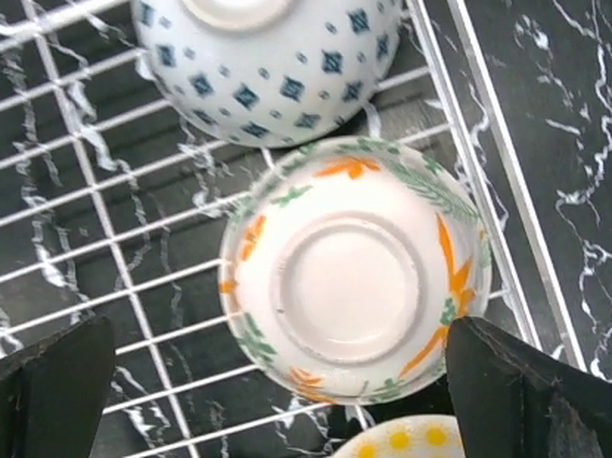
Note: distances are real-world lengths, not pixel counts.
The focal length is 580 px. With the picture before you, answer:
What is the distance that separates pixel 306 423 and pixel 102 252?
0.15 metres

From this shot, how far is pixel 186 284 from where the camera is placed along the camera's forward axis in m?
0.32

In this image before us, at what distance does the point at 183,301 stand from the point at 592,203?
0.22 m

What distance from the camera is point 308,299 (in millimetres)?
216

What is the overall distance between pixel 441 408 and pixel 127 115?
23.3cm

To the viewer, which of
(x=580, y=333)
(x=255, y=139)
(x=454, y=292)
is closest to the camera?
(x=454, y=292)

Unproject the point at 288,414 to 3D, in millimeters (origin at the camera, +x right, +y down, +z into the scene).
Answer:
(-10, 103, 316)

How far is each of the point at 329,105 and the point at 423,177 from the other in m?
0.05

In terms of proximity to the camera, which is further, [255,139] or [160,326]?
[160,326]

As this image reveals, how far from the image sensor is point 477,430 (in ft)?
0.41

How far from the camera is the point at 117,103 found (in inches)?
12.64

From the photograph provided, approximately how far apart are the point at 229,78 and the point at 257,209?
0.169 ft

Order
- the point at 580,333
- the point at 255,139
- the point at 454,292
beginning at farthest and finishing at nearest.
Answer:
the point at 580,333
the point at 255,139
the point at 454,292

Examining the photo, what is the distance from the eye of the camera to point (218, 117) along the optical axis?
0.24 metres

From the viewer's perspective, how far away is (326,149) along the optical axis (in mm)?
233

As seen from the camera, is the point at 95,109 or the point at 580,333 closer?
the point at 580,333

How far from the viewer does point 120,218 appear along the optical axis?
32.3cm

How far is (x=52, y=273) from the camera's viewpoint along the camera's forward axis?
1.082 feet

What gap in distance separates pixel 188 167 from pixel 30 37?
11.4cm

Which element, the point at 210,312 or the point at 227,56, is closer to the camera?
the point at 227,56

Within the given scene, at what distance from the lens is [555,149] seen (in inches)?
11.58

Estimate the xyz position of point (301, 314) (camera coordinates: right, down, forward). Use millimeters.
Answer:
(-2, 32, 217)

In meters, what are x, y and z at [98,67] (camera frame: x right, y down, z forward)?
(-0.113, -0.088, 0.322)
